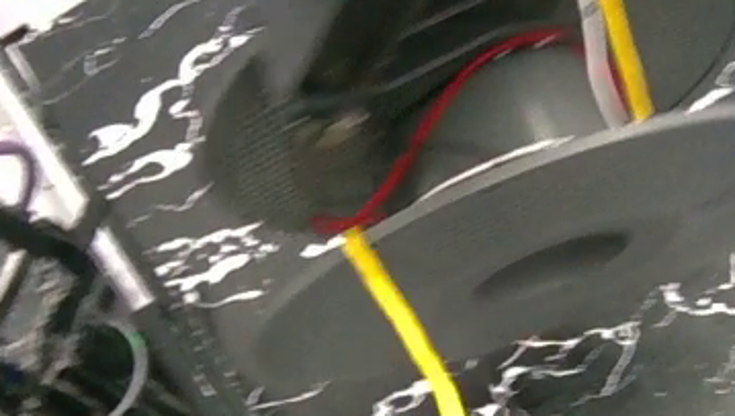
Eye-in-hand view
The camera sees the spot at [109, 39] at a depth of 25.1 inches.
Looking through the camera, the spot at [547, 39] is about 9.6 inches away.
In the depth comparison of the spot at [195, 218] and the spot at [15, 48], the closer one is the spot at [195, 218].
Going straight from the spot at [173, 107] to the spot at [195, 218] covers 3.4 inches.
The actual distance between the spot at [486, 189] and the spot at [109, 39] is close to 19.2 inches.
Of the spot at [615, 353] and the spot at [173, 107], the more distant from the viewpoint is the spot at [173, 107].
The camera is separated from the spot at [486, 189] by 7.9 inches.
